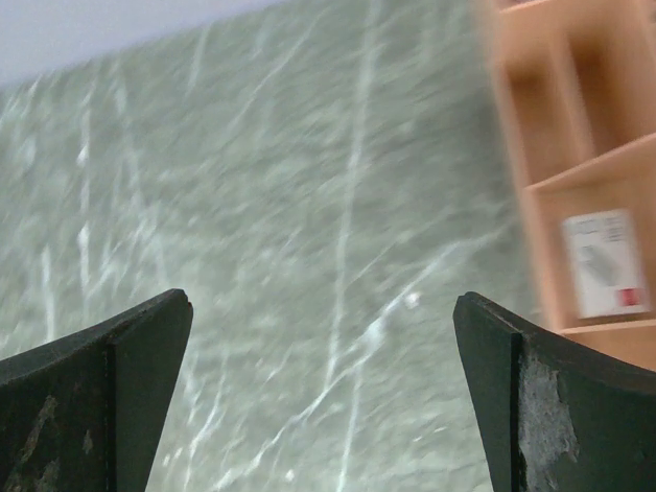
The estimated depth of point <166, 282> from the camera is 349 millimeters.
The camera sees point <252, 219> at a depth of 339 millimeters.
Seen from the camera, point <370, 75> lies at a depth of 334 millimeters.
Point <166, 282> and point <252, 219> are 83 millimeters apart.
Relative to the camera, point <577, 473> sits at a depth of 72 millimeters.
